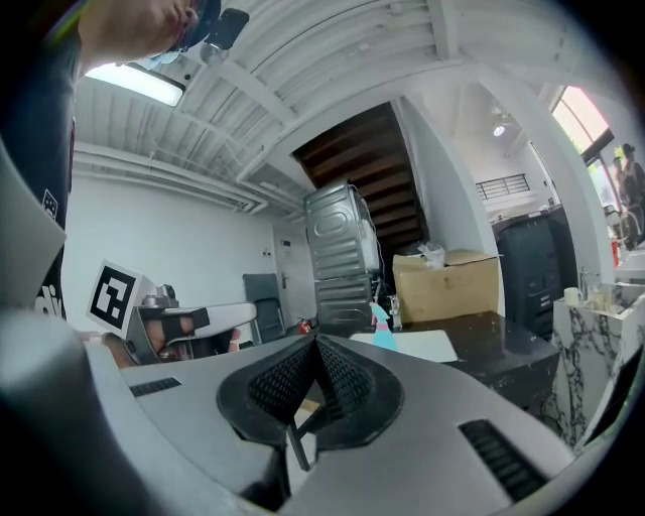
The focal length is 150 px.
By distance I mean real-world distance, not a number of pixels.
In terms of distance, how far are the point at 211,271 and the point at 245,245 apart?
0.700 m

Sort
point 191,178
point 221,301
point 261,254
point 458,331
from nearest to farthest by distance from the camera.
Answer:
point 458,331, point 191,178, point 221,301, point 261,254

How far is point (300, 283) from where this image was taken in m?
3.169

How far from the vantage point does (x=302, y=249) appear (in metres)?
3.447

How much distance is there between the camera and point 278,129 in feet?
4.596

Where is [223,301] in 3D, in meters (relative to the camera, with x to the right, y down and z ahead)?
(-1.367, 0.604, 1.841)

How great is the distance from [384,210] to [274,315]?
2386 mm

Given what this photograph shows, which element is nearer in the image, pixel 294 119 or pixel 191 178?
pixel 294 119

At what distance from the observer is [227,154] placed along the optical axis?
5.028 ft

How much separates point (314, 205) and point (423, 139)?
49.38 inches

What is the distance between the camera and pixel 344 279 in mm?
1189

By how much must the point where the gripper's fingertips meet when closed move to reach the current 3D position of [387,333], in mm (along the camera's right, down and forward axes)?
(183, 151, 265)

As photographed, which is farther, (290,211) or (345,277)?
(290,211)

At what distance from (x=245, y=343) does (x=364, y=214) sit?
7.434 ft

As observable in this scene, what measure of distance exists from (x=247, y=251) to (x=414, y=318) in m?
2.400

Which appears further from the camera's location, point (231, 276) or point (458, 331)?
point (231, 276)

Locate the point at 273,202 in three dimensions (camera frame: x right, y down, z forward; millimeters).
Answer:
(-857, -981, 2511)

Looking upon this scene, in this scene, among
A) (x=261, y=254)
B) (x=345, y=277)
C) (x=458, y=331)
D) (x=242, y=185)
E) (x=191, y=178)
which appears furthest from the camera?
(x=261, y=254)

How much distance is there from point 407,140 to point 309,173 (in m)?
1.388

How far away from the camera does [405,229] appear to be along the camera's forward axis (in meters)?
2.292

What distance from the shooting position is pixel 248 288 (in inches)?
79.36

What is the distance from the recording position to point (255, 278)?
2157 millimetres

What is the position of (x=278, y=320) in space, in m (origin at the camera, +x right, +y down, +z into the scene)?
(-0.701, 1.005, 2.280)

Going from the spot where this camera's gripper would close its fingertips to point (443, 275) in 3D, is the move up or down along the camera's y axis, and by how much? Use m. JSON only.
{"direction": "down", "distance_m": 0.032}

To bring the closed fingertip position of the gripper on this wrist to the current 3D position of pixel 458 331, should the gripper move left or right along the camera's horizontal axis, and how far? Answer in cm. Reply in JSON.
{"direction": "right", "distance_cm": 55.3}

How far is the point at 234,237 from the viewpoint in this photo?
7.178ft

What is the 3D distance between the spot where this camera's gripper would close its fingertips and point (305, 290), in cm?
322.7
